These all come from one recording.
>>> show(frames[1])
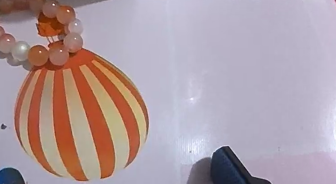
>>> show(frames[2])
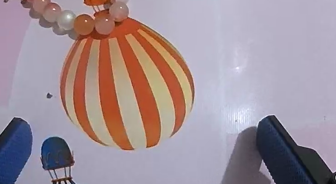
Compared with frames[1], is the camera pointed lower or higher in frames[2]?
lower

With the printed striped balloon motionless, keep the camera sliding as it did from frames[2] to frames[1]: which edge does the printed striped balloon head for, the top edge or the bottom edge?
the bottom edge

